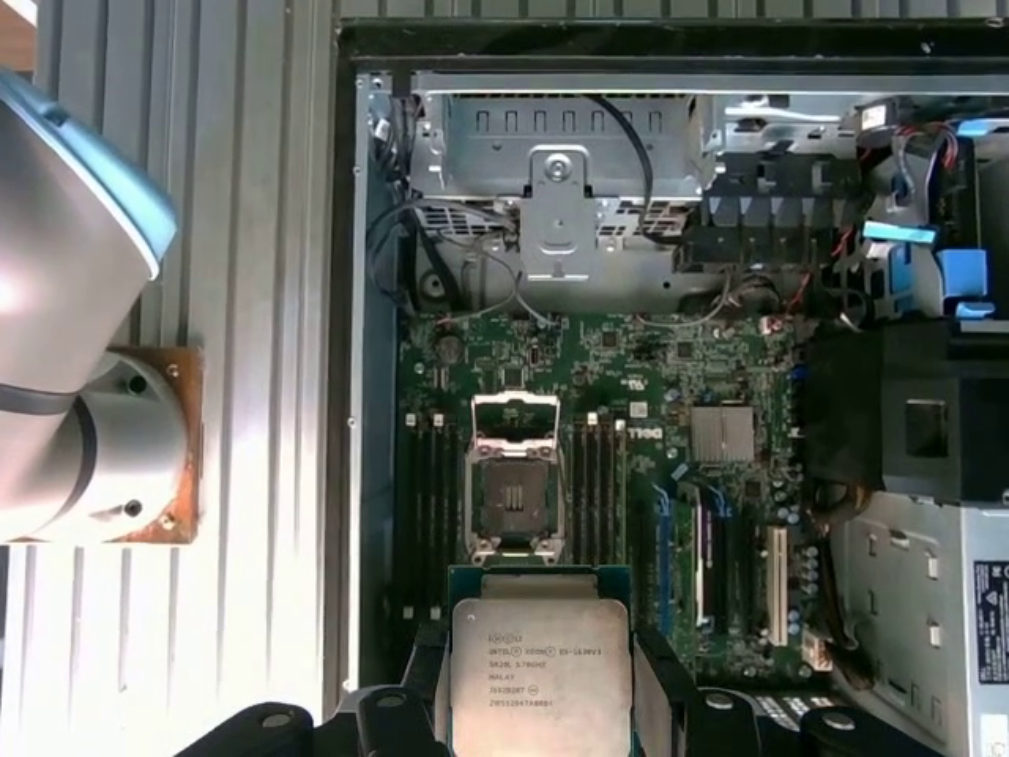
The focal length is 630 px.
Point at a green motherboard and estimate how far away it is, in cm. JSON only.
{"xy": [670, 481], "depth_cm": 47.6}
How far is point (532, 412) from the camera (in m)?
0.481
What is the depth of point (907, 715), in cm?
37.6
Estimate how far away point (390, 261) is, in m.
0.444
